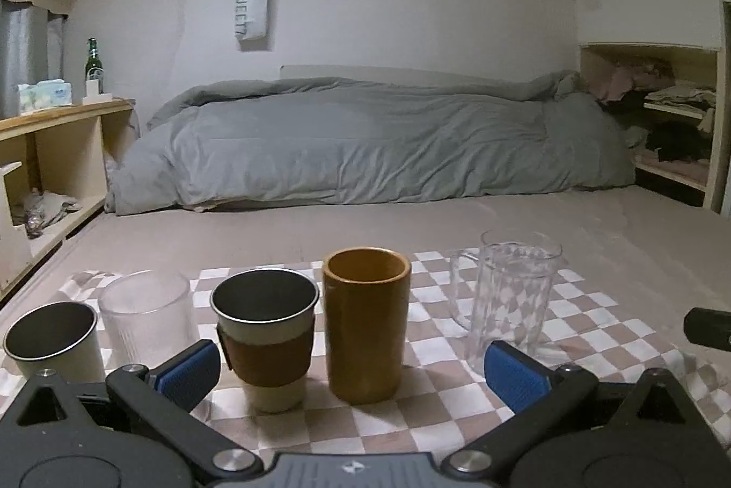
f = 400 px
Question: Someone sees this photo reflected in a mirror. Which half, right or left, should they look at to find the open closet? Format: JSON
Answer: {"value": "left"}

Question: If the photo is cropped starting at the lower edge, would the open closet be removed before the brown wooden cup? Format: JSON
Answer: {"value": "no"}

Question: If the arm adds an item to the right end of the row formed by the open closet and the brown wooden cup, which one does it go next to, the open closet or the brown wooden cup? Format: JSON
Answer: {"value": "the open closet"}

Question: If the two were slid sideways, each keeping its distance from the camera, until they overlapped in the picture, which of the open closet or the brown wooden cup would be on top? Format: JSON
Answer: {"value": "the brown wooden cup"}

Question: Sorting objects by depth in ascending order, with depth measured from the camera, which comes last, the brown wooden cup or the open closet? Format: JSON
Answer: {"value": "the open closet"}

